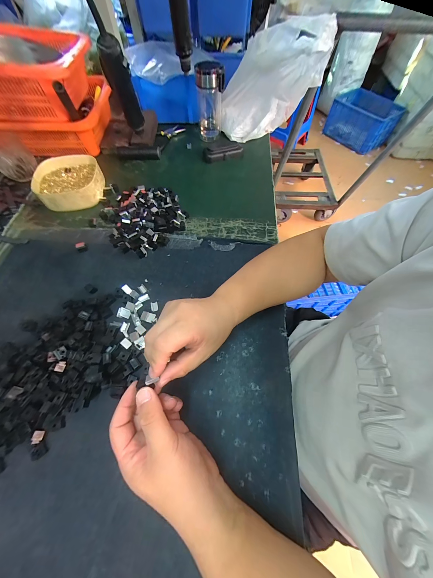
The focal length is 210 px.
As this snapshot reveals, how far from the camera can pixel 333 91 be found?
192.8cm

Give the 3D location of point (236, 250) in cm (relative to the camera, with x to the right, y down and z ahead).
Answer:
(4.2, -7.9, 43.4)

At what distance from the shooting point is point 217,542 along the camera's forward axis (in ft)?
0.59

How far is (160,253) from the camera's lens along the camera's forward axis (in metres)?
0.43

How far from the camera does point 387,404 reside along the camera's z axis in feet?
0.75

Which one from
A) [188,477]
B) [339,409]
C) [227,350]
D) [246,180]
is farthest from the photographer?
[246,180]

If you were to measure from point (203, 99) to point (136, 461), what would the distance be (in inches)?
31.05

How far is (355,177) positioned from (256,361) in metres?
2.15

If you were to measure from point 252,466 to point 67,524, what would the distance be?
22.7 centimetres

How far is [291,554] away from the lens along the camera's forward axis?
0.20 m

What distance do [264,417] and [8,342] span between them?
42.2cm

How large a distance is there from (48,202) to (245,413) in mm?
591

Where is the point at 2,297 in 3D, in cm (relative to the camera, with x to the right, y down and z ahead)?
(-39.4, 1.5, 38.7)

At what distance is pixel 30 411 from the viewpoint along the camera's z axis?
0.926 feet

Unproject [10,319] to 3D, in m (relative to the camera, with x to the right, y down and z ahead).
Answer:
(-0.359, 0.053, 0.367)

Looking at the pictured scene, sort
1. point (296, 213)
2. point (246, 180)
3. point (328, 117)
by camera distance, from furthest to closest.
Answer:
point (328, 117)
point (296, 213)
point (246, 180)

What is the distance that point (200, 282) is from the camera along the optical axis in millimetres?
393

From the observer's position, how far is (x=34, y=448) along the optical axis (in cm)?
27.3

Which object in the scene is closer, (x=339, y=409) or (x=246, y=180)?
(x=339, y=409)

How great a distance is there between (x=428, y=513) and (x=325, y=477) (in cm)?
11.6

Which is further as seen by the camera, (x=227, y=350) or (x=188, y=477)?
(x=227, y=350)

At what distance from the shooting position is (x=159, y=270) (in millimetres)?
411

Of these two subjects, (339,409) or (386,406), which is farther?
(339,409)
